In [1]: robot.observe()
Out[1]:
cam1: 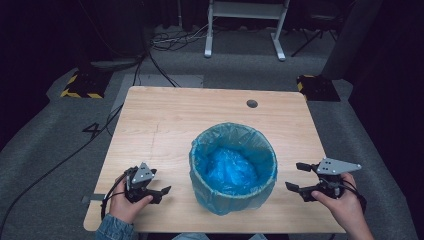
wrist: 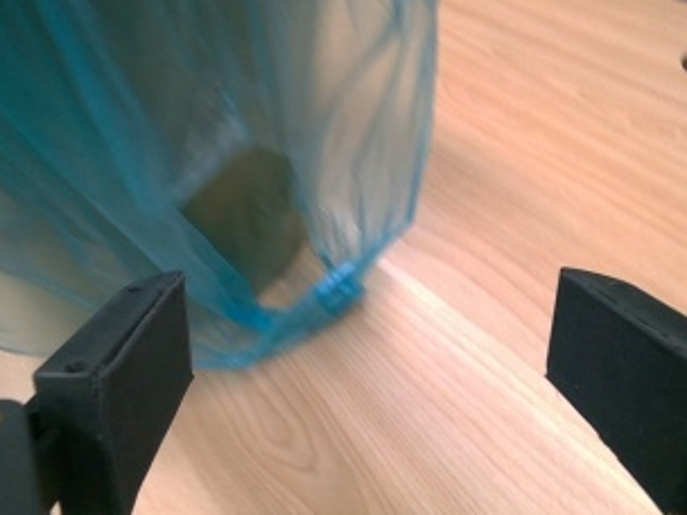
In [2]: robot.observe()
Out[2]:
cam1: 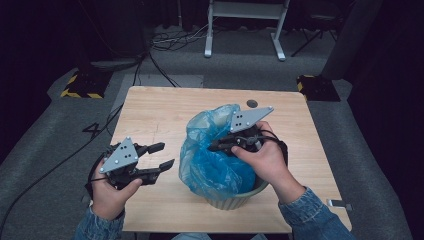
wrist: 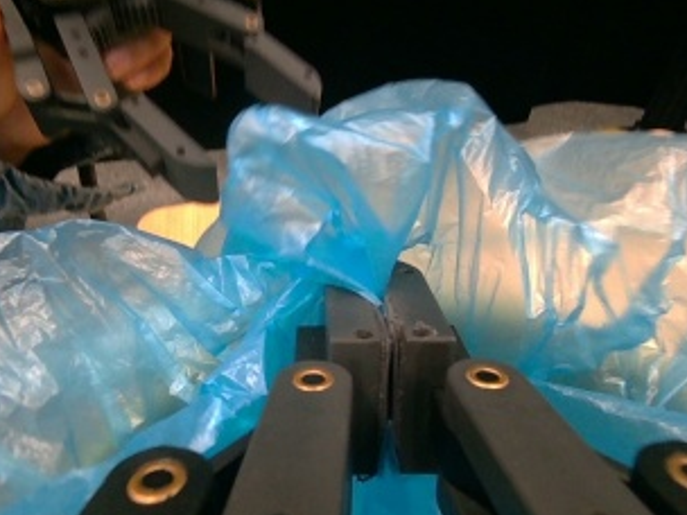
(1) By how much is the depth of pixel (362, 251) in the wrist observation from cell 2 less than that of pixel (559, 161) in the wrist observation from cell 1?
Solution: 188 mm
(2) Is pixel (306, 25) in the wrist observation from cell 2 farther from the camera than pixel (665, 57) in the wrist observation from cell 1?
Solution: yes
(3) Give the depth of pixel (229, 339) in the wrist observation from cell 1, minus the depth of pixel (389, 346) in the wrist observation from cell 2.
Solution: 134 mm
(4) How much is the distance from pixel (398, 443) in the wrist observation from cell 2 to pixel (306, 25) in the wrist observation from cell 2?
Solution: 1165 mm
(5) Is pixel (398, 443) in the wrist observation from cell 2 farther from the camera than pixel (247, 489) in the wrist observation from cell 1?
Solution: no
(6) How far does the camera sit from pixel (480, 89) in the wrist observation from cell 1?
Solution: 352 mm
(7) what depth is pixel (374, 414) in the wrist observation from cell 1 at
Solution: 204 mm
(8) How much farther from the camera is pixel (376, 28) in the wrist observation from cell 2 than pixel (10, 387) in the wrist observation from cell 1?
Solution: 942 mm
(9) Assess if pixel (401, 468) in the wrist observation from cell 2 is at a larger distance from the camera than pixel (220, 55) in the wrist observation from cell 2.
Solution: no
